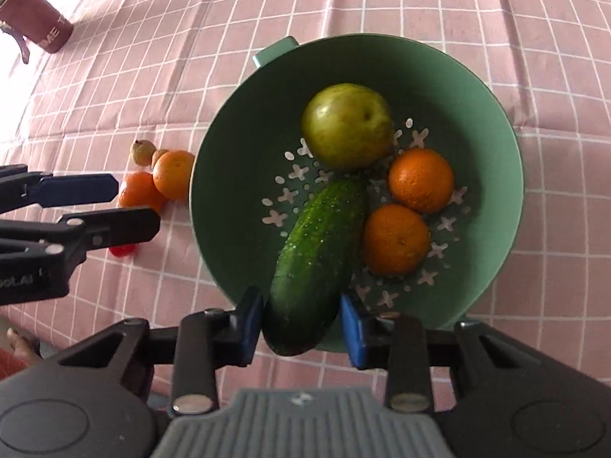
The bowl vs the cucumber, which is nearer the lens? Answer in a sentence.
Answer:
Of the cucumber and the bowl, the one nearer the lens is the cucumber.
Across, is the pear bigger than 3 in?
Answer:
No
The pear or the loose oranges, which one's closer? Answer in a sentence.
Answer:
Checking the loose oranges against the pear, the one with less depth is the pear.
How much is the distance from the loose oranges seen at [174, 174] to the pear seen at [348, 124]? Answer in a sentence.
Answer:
The distance separating the loose oranges and the pear is roughly 6.0 in.
